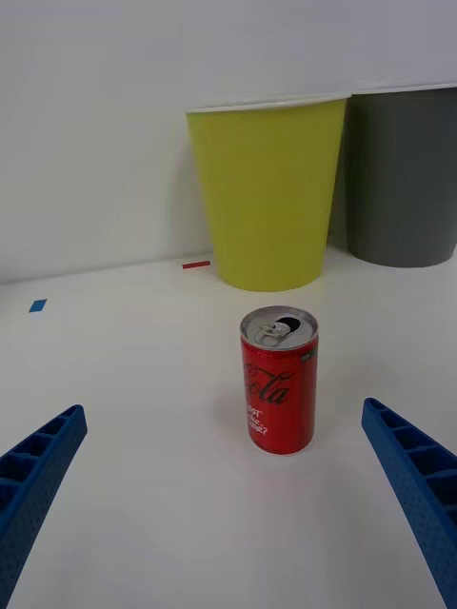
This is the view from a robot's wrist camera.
(1) Planning a pinch grasp: is the can narrower than the 0.07 metres finger gap? Reply YES or NO.
Solution: YES
(2) Guess the length of the can. I need it in metres.
Solution: 0.11 metres
